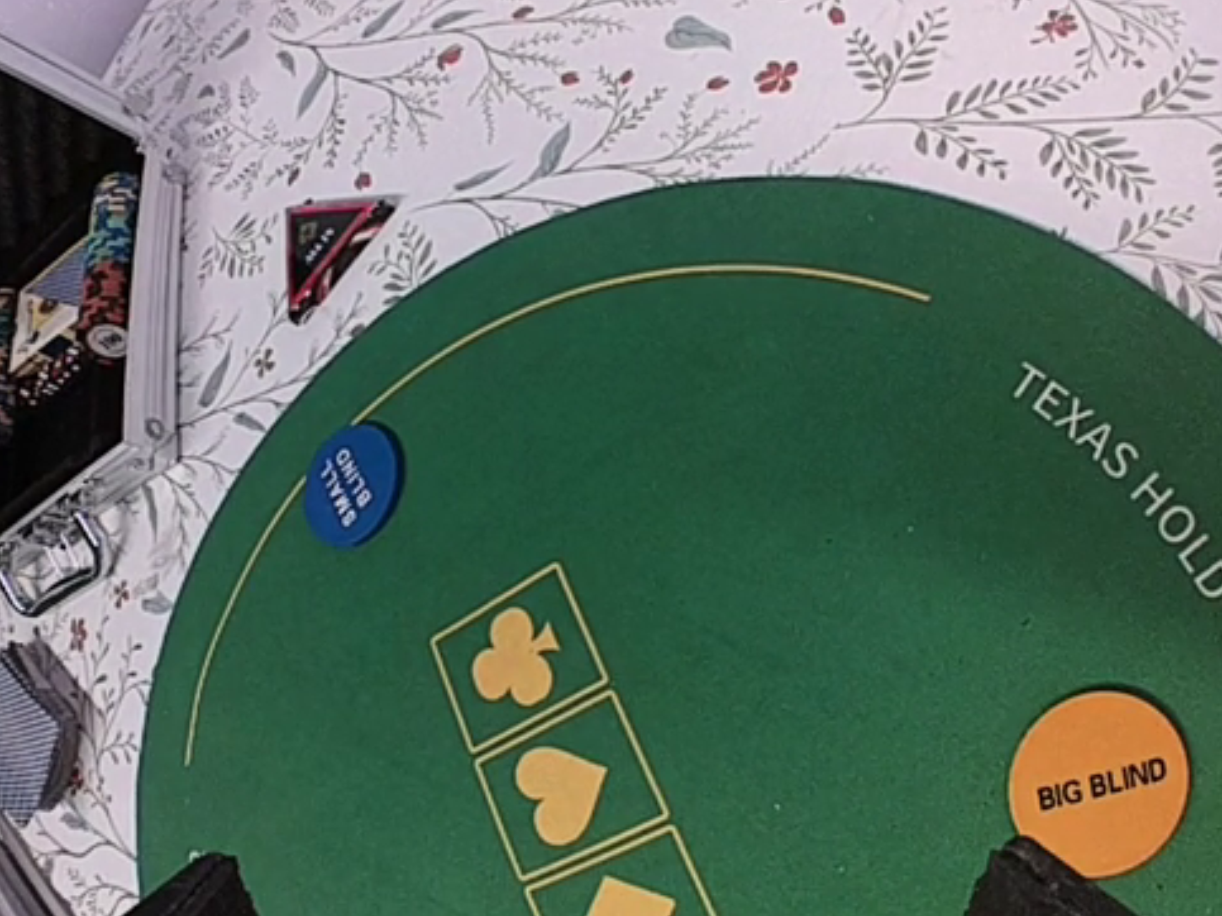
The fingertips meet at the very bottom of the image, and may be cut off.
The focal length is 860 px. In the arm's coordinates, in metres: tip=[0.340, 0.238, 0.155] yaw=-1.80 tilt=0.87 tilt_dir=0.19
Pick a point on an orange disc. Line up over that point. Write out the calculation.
Orange disc: pixel (1101, 762)
Going straight down, the gripper lands at: (842, 812)
Gap right in the image ≈ 0.071 m
Gap up in the image ≈ 0.006 m
Image right, in the arm's axes = (cos(yaw), sin(yaw)) = (cos(-1.80), sin(-1.80)) = (-0.227, -0.974)
Image up, in the arm's axes = (-sin(yaw), cos(yaw)) = (0.974, -0.227)
Move = gap right × image right + gap up × image up = 0.071 × (-0.227, -0.974) + 0.006 × (0.974, -0.227) = (-0.010, -0.071) m
Goal = tip + move = (0.340, 0.238) + (-0.010, -0.071) = (0.330, 0.167) m
Length of the move = √((-0.010)² + (-0.071)²) = 0.072 m
Lined up already (within 0.02 m)? 0.072 ≥ 0.02, so no
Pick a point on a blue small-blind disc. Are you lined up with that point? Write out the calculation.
Blue small-blind disc: pixel (355, 476)
Going straight down, the gripper lands at: (842, 812)
Gap right in the image ≈ -0.171 m
Gap up in the image ≈ 0.122 m
Image right, in the arm's axes = (cos(yaw), sin(yaw)) = (cos(-1.80), sin(-1.80)) = (-0.227, -0.974)
Image up, in the arm's axes = (-sin(yaw), cos(yaw)) = (0.974, -0.227)
Move = gap right × image right + gap up × image up = -0.171 × (-0.227, -0.974) + 0.122 × (0.974, -0.227) = (0.158, 0.139) m
Goal = tip + move = (0.340, 0.238) + (0.158, 0.139) = (0.498, 0.377) m
Length of the move = √(0.158² + 0.139²) = 0.210 m
Lined up (within 0.02 m)? 0.210 ≥ 0.02, so no
